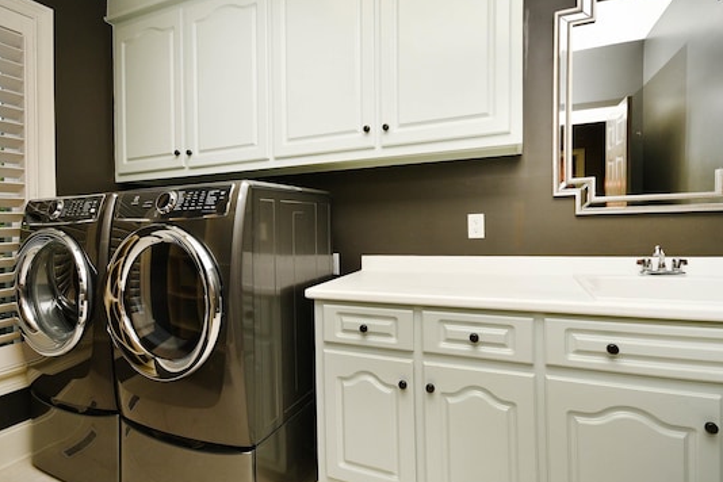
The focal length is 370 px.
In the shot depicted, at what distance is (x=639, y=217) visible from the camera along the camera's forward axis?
5.06ft

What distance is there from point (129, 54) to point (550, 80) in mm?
2215

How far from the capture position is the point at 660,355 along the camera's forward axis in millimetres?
1050

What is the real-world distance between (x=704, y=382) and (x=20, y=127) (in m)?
2.90

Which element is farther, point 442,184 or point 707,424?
point 442,184

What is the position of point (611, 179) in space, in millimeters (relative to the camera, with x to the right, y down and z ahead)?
(1048, -262, 1566)

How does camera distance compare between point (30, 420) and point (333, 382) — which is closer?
point (333, 382)

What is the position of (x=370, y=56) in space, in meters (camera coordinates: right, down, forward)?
(0.04, -0.78, 1.54)

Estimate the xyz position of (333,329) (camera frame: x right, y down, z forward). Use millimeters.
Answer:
(-108, 338, 1433)

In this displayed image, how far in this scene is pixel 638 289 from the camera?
1458 mm

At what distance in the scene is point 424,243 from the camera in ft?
6.07

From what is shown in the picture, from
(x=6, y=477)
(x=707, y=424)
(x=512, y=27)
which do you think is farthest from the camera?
(x=6, y=477)

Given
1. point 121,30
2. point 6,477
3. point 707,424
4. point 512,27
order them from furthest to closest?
point 121,30, point 6,477, point 512,27, point 707,424

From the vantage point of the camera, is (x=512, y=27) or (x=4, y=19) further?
(x=4, y=19)

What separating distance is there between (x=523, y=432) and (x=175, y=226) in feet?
4.40

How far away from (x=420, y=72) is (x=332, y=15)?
48 cm

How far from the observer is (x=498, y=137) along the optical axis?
1.41 m

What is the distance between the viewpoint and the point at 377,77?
1542 millimetres

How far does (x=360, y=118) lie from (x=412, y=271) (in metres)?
0.77

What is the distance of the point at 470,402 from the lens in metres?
1.26

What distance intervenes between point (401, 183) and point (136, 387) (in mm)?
1447

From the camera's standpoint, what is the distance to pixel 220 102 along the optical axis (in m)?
1.81

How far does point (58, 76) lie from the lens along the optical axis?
1.96 m
